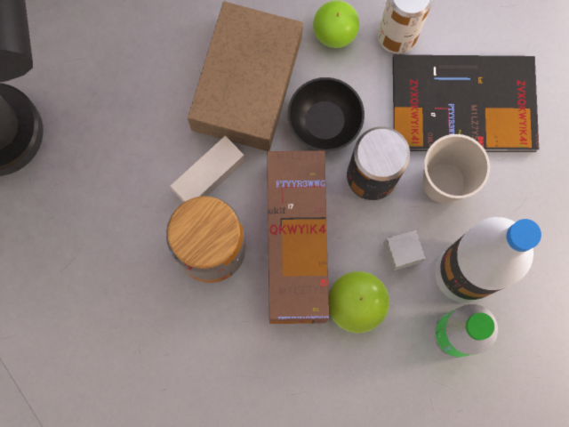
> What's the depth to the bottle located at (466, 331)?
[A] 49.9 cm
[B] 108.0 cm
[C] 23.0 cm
B
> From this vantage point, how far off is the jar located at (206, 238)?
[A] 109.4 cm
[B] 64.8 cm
A
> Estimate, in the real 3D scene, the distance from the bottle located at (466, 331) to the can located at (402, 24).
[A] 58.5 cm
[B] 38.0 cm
B
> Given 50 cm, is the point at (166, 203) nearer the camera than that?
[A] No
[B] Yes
A
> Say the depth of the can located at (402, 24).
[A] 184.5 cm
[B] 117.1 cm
B
